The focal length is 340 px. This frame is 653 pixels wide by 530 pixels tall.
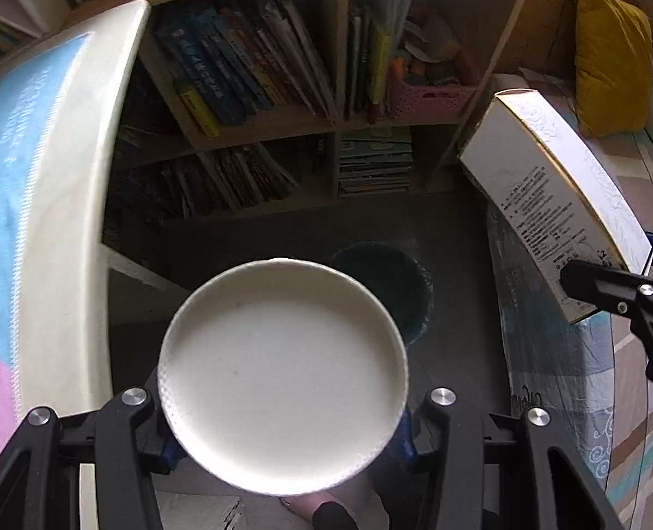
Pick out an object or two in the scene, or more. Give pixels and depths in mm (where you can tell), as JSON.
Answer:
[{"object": "dark round trash bin", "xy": [389, 284], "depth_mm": 801}, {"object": "white paper cup", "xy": [282, 377], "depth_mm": 78}, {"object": "wooden bookshelf", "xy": [288, 93]}, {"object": "yellow pillow", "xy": [613, 59]}]

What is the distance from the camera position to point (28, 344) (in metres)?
0.16

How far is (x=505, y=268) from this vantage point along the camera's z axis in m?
0.75

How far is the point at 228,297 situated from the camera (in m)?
0.09

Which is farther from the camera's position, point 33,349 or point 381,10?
point 381,10

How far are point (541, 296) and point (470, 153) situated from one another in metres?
0.61

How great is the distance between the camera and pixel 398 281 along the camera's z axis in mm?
765

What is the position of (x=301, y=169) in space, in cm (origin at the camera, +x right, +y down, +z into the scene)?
(-7.2, -29.1, 99.9)

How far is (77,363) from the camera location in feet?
0.52

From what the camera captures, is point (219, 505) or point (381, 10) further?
point (219, 505)

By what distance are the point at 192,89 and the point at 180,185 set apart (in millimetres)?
327

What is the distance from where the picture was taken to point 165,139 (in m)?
0.61

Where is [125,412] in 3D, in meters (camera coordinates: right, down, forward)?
(-0.048, 0.037, 0.066)

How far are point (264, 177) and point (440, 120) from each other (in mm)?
468

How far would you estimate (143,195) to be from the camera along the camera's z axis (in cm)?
77.3

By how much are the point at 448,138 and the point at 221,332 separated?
0.81 meters

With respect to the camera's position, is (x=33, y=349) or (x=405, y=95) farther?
(x=405, y=95)

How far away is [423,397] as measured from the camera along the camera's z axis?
84mm
